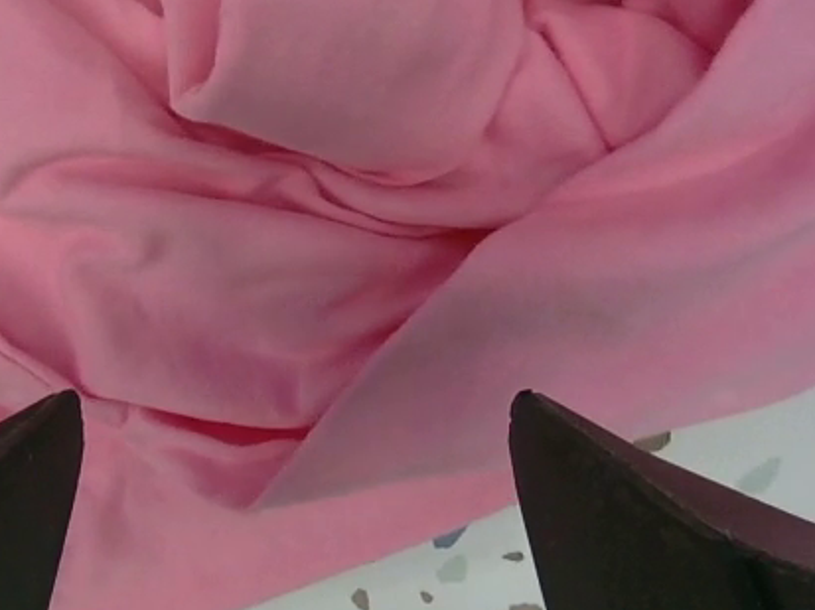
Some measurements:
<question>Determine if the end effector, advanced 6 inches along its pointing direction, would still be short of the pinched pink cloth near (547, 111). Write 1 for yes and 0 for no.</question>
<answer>0</answer>
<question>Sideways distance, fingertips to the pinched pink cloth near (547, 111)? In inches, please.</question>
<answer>Probably 2.2 inches right.</answer>
